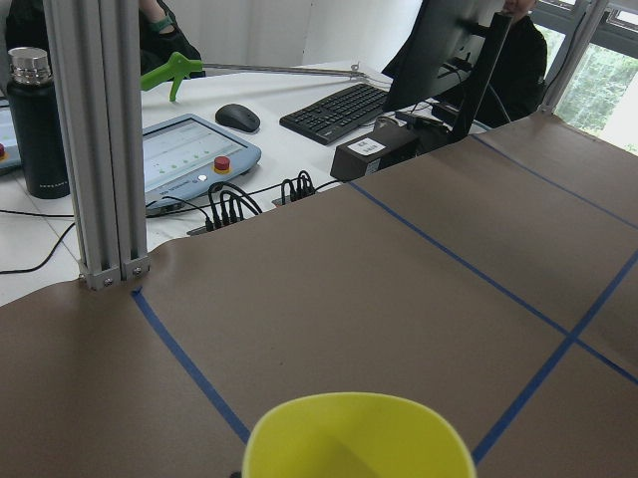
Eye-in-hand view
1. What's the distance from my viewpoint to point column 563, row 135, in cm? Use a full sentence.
The estimated depth of point column 563, row 135 from the camera is 114.5cm.
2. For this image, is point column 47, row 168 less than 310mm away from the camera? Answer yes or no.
no
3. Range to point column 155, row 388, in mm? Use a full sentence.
Measured from the camera, point column 155, row 388 is 421mm away.
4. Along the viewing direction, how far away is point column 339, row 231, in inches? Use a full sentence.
Point column 339, row 231 has a depth from the camera of 26.1in.
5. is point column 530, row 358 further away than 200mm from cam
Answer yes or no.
yes
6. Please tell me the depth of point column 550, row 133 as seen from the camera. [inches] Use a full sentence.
The range from the camera to point column 550, row 133 is 44.7in.
